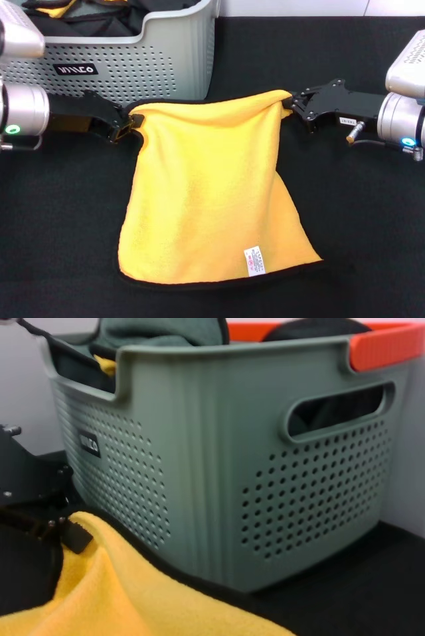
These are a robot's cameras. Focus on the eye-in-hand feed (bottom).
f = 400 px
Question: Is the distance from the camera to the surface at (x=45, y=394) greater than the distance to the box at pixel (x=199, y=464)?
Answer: yep

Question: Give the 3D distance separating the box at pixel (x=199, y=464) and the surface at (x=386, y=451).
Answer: 20.5 cm

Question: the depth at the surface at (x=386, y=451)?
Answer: 37.8 cm

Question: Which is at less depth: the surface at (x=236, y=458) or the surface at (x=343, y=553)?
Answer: the surface at (x=236, y=458)

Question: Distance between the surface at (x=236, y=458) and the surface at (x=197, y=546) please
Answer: 7.8 cm

